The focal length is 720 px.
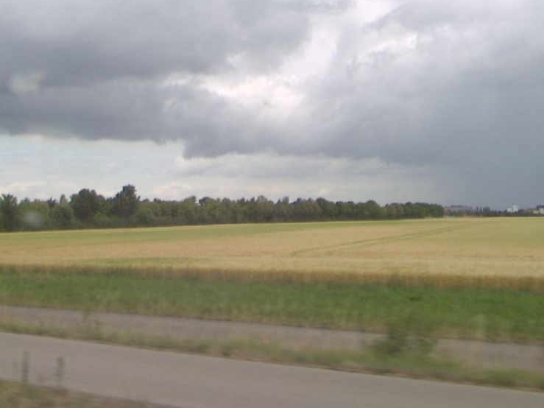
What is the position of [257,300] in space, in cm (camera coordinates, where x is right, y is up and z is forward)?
(-42, -245, 1910)

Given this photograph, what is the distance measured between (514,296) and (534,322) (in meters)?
4.38

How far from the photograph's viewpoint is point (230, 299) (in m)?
19.0

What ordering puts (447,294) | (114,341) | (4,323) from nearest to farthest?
(114,341)
(4,323)
(447,294)

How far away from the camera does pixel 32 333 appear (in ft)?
35.3

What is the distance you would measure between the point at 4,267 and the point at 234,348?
74.5 ft

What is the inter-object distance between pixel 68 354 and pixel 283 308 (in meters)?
8.40

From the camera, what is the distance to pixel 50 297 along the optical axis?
64.8 ft

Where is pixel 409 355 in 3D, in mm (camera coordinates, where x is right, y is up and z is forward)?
(1682, -1814, 9111)

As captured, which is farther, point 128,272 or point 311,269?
point 128,272

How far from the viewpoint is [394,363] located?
8.57 metres

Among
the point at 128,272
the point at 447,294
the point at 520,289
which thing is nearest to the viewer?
the point at 447,294

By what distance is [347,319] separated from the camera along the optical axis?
15722 millimetres

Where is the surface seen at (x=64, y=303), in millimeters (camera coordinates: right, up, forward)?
(-5603, -2583, 18960)

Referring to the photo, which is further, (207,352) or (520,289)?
(520,289)

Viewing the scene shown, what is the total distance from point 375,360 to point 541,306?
9608mm

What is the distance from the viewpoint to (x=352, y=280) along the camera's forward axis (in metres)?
22.4

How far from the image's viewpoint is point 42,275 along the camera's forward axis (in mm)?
26226

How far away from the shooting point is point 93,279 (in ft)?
81.8

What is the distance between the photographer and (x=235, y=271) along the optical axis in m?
24.3

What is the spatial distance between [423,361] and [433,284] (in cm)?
1211

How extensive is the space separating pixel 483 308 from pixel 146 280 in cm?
1129

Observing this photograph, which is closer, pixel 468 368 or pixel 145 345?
pixel 468 368
